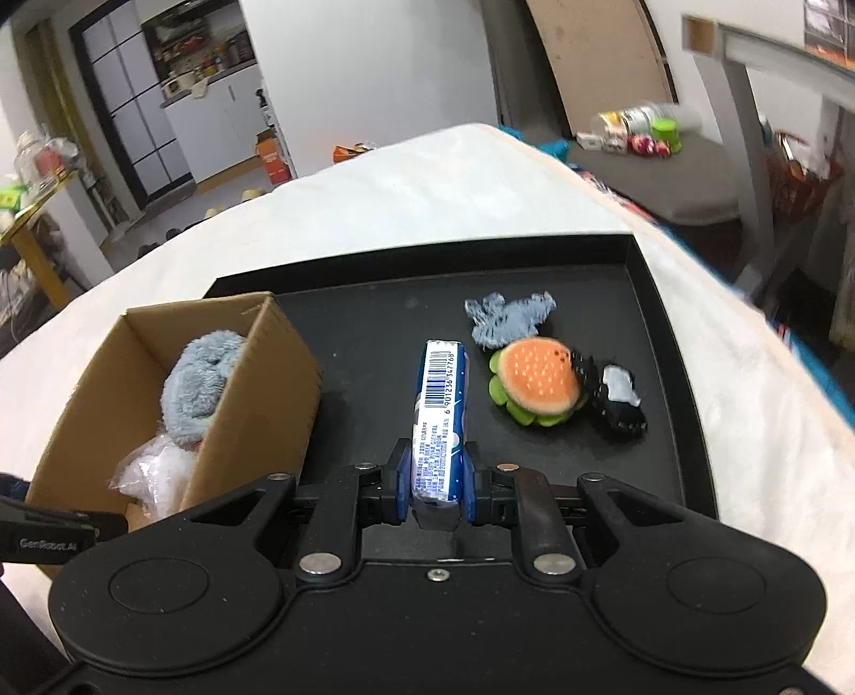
(1) width of the blue tissue pack, in inches?
Solution: 0.7
(2) How far is the black tray at x=669, y=345 located from the blue tissue pack at x=441, y=412, in inches?
Solution: 7.0
(3) The burger plush at x=537, y=388 and the grey plush at x=508, y=318: distance, in inches?
Solution: 2.4
(4) What's the depth of the grey plush at x=508, y=318 in this frame, in inches?
Solution: 10.4
